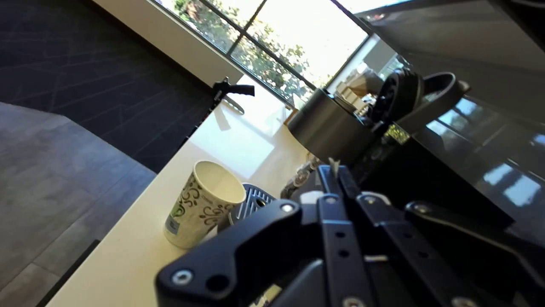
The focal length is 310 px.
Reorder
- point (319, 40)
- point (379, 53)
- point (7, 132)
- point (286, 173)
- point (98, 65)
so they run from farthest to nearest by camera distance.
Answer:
point (319, 40), point (379, 53), point (98, 65), point (7, 132), point (286, 173)

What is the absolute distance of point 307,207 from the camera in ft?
0.429

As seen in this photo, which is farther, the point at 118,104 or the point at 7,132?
the point at 118,104

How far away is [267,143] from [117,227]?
69.3 centimetres

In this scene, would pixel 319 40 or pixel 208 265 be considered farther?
pixel 319 40

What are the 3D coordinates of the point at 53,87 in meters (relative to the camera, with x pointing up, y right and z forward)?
(0.433, -1.432, 2.024)

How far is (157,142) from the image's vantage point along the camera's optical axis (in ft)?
7.562

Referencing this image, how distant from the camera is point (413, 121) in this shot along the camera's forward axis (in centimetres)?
49.7

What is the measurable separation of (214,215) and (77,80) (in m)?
2.349

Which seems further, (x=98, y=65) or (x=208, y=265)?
(x=98, y=65)

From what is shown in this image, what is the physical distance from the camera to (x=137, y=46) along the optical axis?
356.5cm

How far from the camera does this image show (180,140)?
2536mm

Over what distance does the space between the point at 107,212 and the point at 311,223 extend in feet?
5.407

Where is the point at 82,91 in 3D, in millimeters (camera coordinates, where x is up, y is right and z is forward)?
(446, -1350, 2194)

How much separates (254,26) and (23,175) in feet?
9.587

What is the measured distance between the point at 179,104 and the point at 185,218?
2.821 meters

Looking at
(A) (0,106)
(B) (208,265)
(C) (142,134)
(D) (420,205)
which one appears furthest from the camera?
(C) (142,134)

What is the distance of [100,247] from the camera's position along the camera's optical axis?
38.0cm

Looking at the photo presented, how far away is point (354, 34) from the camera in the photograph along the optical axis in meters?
3.664

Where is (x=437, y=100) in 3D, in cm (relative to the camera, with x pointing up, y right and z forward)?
(8.5, 25.4, 48.8)

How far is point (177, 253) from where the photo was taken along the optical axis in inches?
17.77

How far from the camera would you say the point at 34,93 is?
6.136 feet

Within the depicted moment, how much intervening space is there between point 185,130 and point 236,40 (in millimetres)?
1564
